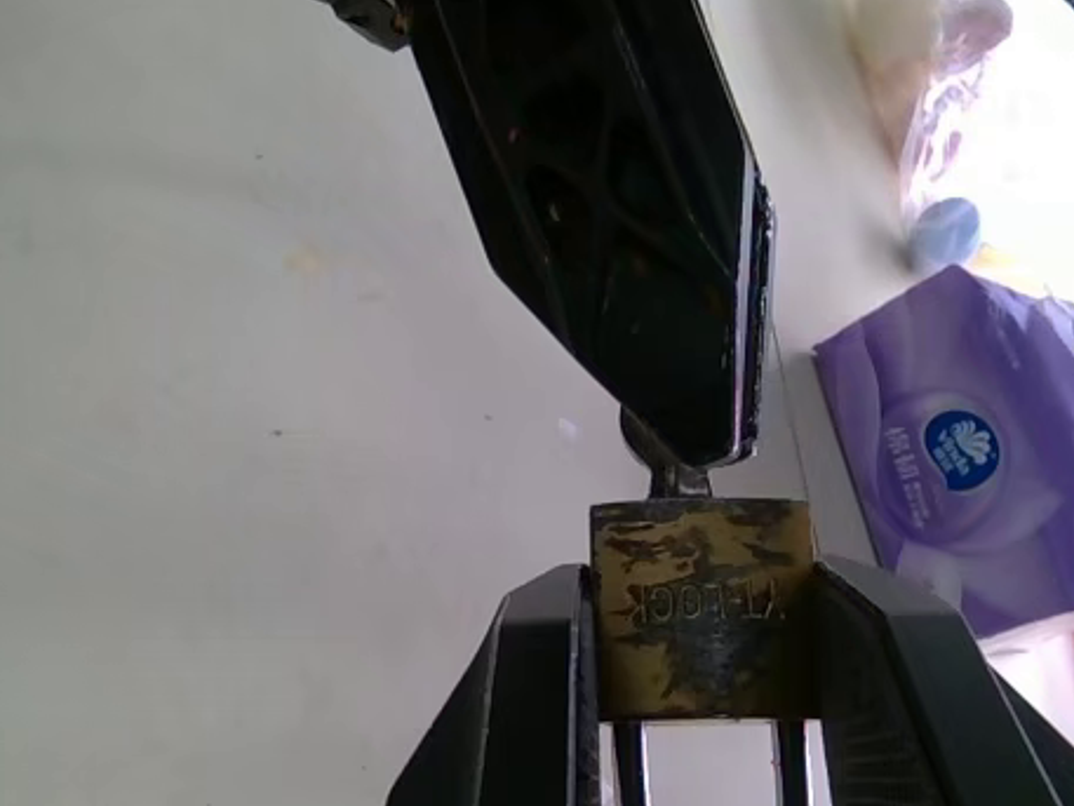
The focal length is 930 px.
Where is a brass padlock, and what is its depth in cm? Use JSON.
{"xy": [701, 576], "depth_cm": 9.5}
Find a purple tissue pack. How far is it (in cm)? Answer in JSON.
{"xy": [1049, 471], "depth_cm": 27.3}
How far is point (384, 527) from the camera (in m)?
0.207
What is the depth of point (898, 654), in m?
0.074
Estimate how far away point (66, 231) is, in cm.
18.2
